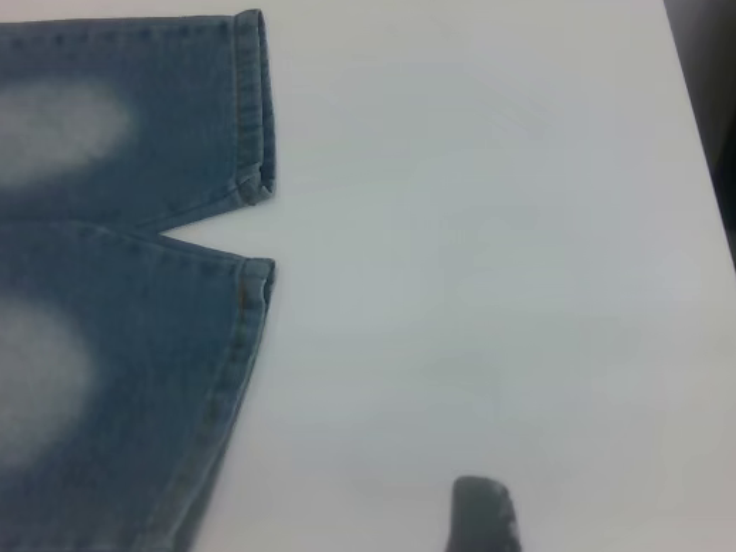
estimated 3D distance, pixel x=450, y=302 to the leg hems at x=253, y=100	0.210 metres.
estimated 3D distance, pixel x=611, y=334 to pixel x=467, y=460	0.111 metres.
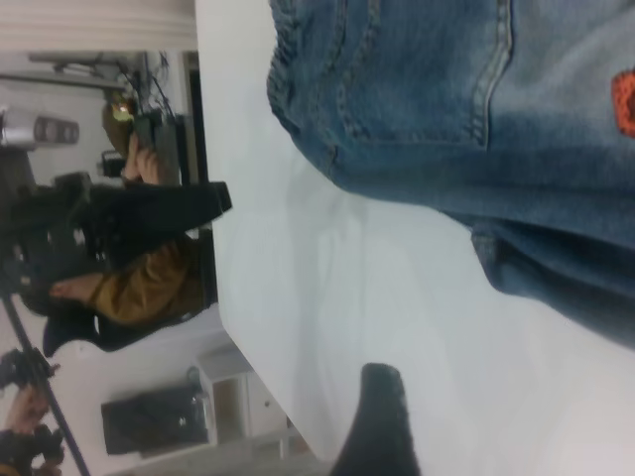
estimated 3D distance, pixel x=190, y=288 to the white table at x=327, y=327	1.421 metres.
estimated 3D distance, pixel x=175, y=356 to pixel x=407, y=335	3.197 metres.
